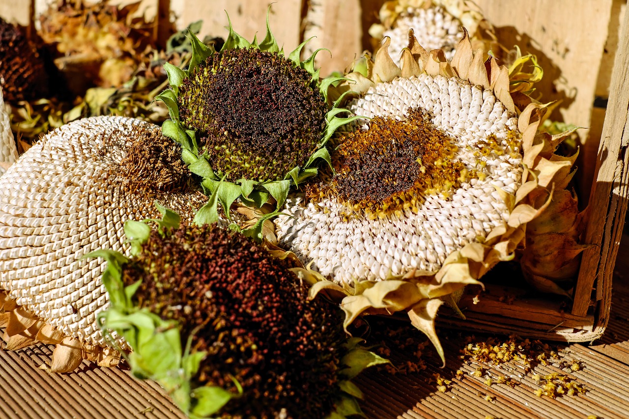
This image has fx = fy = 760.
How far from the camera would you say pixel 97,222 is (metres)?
0.513 m
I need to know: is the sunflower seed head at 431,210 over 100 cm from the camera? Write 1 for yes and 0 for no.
0
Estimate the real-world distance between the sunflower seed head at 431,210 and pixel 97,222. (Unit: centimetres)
22.8 cm
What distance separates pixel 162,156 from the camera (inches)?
22.1 in
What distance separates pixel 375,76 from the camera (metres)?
0.598 m
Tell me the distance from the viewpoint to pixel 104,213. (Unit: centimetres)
51.8 cm
